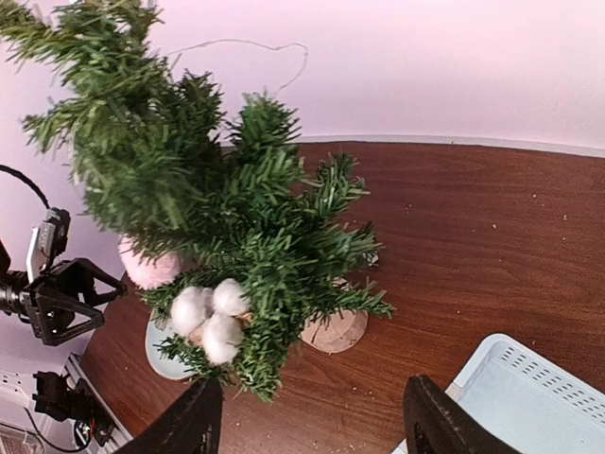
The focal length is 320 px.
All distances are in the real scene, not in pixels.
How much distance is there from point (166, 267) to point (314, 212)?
12.5 centimetres

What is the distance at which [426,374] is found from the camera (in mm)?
337

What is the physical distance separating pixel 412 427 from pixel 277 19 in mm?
584

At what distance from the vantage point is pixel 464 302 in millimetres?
366

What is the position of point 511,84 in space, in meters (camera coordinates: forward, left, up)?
(0.393, -0.316, 0.216)

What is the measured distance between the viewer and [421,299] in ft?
1.298

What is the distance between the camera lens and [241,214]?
0.706 ft

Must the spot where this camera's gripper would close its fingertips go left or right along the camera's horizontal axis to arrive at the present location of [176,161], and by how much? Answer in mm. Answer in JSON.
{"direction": "left", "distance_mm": 68}

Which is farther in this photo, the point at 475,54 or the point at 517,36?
the point at 475,54

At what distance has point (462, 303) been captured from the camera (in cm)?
36.6

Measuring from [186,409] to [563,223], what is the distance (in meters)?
0.484

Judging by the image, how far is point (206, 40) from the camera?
0.575 m

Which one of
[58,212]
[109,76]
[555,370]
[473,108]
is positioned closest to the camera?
[109,76]

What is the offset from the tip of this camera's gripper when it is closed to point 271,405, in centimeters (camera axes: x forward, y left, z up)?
(30.2, 5.1, -19.4)

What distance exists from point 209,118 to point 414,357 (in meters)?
0.346

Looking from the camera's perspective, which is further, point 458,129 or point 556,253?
point 458,129

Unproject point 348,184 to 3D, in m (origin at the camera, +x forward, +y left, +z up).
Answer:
(0.246, -0.032, 0.031)

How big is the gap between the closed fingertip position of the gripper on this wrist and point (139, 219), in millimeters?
113

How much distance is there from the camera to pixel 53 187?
595 millimetres

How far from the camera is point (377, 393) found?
35.0 cm

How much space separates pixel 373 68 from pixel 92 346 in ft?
2.855

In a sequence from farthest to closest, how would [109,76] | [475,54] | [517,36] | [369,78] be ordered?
[369,78]
[475,54]
[517,36]
[109,76]

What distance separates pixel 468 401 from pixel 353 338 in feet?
0.542

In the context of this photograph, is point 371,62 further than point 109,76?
Yes

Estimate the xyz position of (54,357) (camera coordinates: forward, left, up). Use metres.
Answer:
(0.616, 0.672, -0.351)

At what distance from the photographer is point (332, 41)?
1.576ft

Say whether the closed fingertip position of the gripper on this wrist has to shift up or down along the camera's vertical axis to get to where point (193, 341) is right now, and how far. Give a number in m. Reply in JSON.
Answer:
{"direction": "down", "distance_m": 0.039}
